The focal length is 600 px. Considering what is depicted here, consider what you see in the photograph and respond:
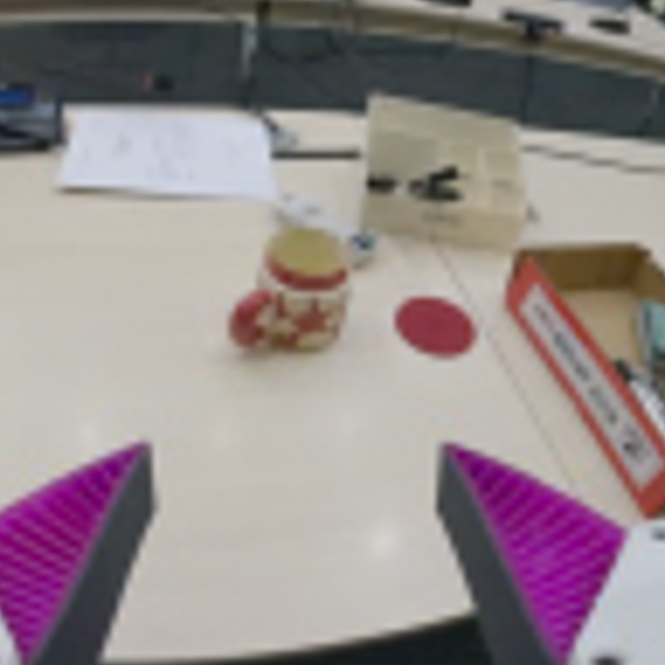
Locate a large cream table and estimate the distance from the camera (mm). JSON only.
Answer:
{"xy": [79, 322], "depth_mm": 558}

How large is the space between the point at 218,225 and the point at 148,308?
6.75 inches

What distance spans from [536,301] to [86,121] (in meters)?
0.676

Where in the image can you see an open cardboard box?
[640,370]

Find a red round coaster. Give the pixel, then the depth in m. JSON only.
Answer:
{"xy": [439, 329], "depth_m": 0.645}

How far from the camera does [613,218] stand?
917 mm

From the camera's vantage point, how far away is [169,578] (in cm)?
39.8

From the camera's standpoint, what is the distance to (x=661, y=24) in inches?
116.55

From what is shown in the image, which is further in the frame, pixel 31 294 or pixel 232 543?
pixel 31 294

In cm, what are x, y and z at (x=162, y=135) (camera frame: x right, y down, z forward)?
(-24.9, -28.3, 82.7)

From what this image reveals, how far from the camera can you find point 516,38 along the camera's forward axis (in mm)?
1961

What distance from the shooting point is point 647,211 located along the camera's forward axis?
963mm

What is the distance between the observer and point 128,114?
854 millimetres

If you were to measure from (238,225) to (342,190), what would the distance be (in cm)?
17.4

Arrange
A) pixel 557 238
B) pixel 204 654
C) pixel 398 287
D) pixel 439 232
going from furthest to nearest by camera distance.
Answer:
pixel 557 238 → pixel 439 232 → pixel 398 287 → pixel 204 654

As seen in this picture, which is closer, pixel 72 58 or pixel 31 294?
pixel 31 294

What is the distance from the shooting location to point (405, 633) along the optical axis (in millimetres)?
407

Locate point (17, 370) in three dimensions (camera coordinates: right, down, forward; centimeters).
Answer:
(-28.3, 4.4, 49.8)

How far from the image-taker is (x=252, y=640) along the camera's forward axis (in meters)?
0.376

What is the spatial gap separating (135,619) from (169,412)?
192 millimetres
